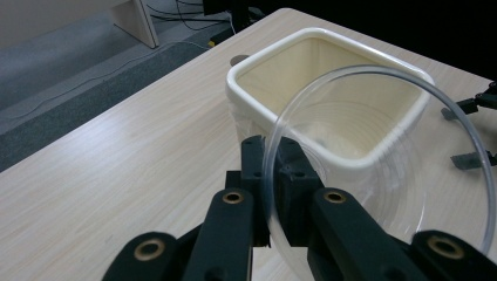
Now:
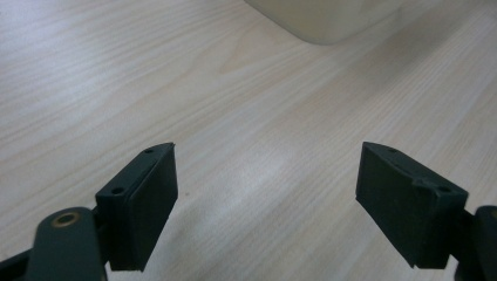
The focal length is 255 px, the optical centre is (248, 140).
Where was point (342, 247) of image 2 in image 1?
out of view
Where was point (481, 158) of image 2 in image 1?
out of view
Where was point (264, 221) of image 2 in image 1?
out of view
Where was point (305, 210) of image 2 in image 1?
out of view
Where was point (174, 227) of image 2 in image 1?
out of view
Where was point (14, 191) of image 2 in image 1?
out of view
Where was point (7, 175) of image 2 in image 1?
out of view
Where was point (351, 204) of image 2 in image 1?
out of view
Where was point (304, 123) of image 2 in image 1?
out of view
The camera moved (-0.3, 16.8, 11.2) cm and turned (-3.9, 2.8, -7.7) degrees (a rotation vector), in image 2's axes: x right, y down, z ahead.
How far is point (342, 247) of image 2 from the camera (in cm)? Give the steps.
Match in image 1: out of view, so can't triangulate
Depth ≈ 11.9 cm
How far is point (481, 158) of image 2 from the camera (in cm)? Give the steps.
Match in image 1: out of view, so can't triangulate
Depth ≈ 15.6 cm
